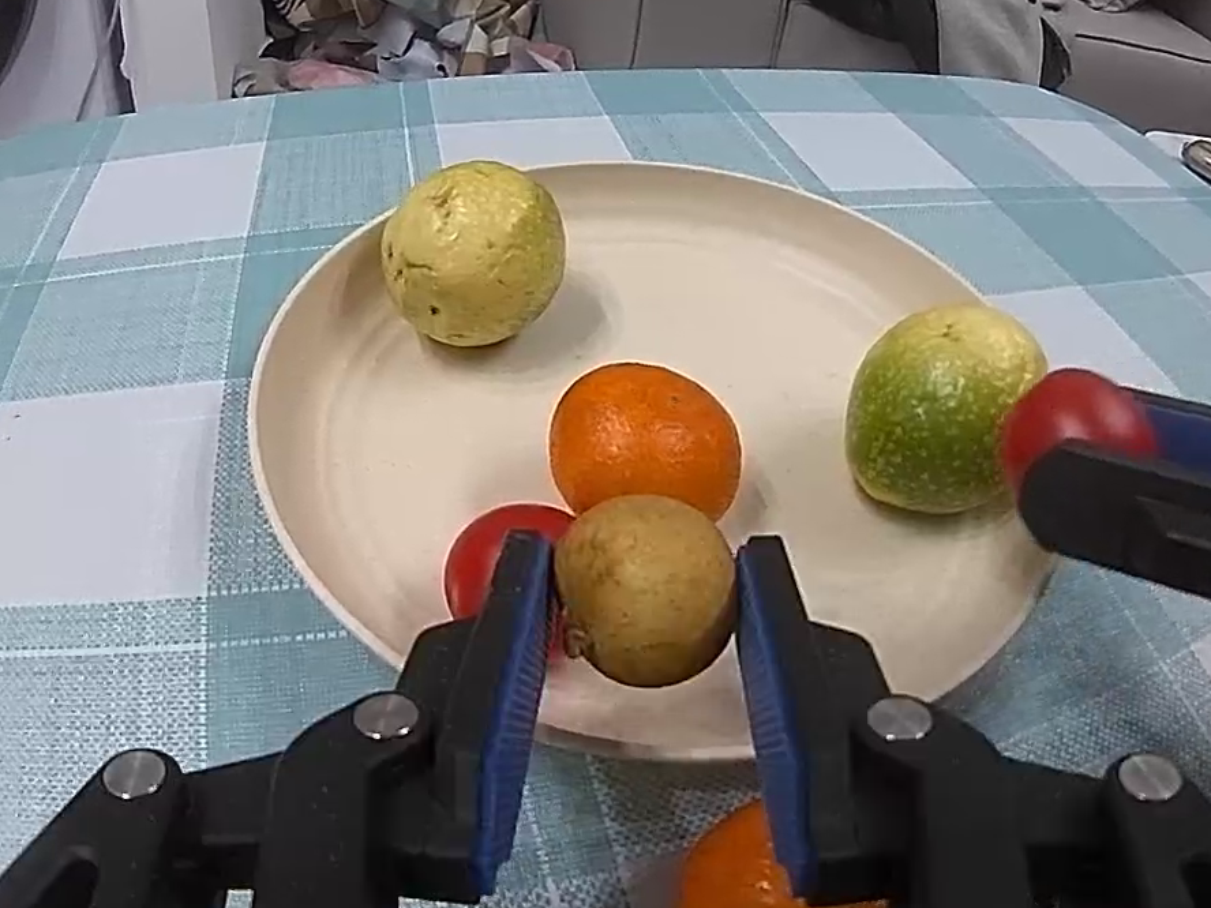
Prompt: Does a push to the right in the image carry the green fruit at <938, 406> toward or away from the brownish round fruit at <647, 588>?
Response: Away from.

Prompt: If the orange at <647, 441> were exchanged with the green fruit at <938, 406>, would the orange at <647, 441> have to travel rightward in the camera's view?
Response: Yes.

